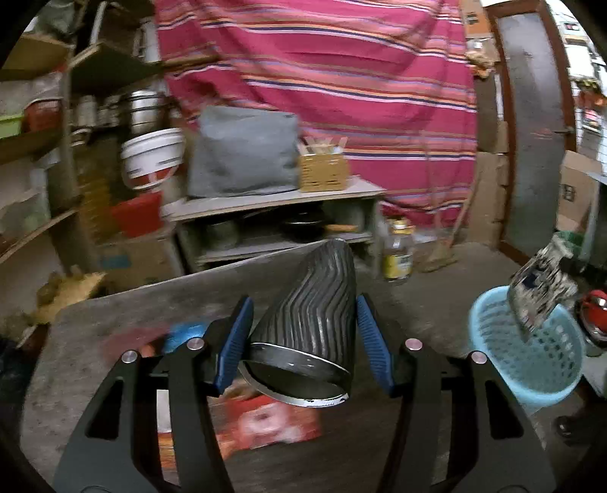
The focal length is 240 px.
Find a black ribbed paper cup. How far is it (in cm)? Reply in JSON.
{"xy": [311, 322], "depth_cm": 9.6}
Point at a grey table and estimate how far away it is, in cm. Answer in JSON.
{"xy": [114, 315], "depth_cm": 33.2}
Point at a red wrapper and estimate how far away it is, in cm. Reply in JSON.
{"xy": [266, 421], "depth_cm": 16.9}
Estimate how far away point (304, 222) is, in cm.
85.1
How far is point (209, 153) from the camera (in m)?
0.826
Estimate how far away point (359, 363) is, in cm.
25.1
